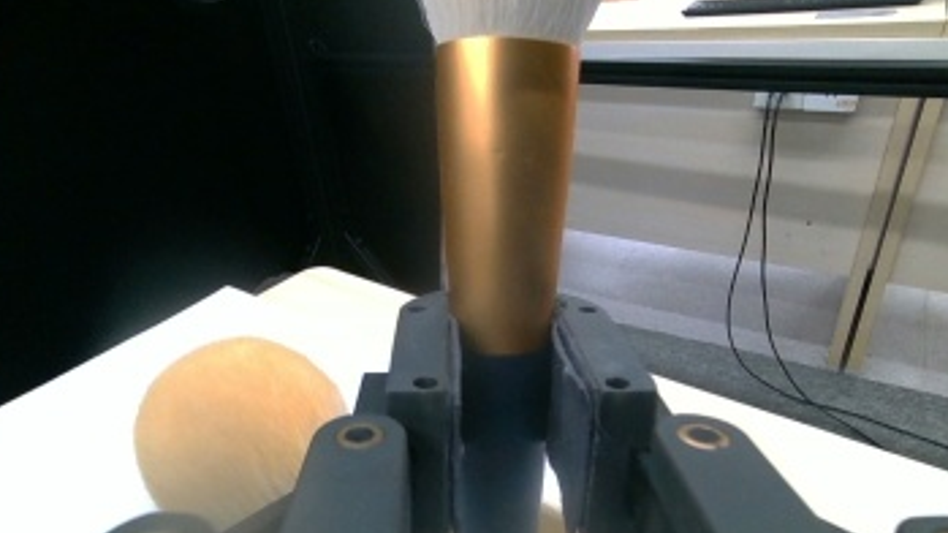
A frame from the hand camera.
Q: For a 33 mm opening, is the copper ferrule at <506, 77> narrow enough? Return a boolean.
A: True
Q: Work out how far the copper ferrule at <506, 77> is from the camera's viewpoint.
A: Approximately 79 mm
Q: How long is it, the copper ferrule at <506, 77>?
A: Approximately 45 mm
